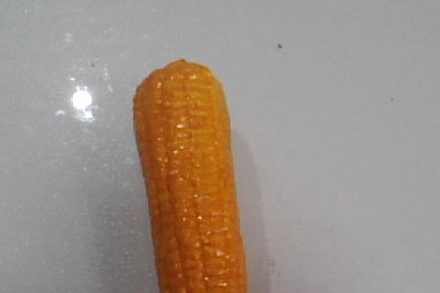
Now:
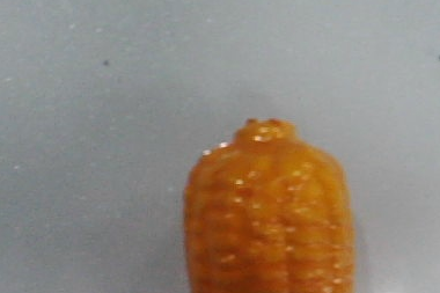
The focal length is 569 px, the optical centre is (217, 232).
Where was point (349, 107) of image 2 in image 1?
[227, 75]
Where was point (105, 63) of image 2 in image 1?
[92, 67]
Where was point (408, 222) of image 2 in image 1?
[268, 131]
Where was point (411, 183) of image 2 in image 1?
[267, 110]
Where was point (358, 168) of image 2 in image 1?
[236, 105]
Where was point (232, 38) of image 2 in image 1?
[160, 49]
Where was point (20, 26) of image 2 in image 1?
[45, 54]
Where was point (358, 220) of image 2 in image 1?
[240, 132]
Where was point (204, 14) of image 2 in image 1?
[145, 39]
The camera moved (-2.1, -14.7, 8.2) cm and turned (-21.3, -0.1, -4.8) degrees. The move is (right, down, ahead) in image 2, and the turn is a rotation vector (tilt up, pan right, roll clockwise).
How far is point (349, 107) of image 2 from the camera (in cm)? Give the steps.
In image 1: (227, 75)
Lens distortion: small
Corrected for the turn = (227, 75) rotated by (21.3, 0.1, 4.8) degrees = (256, -190)
Disparity in y = -190 - 107 = -297 px
Pixels from centre = -190 - 232 = -422 px
Depth = (focal length × move down - pixels from centre × move ahead) / disparity = (569 × (-14.7) - (-422) × 8.2) / (-297) = (-8364.3 - (-3460.4)) / (-297) = -4903.9 / (-297) = 16.5 cm
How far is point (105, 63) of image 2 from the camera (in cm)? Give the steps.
In image 1: (92, 67)
Lens distortion: small
Corrected for the turn = (92, 67) rotated by (21.3, 0.1, 4.8) degrees = (94, -217)
Disparity in y = -217 - 63 = -280 px
Pixels from centre = -217 - 232 = -449 px
Depth = (focal length × move down - pixels from centre × move ahead) / disparity = (569 × (-14.7) - (-449) × 8.2) / (-280) = (-8364.3 - (-3681.8)) / (-280) = -4682.5 / (-280) = 16.7 cm
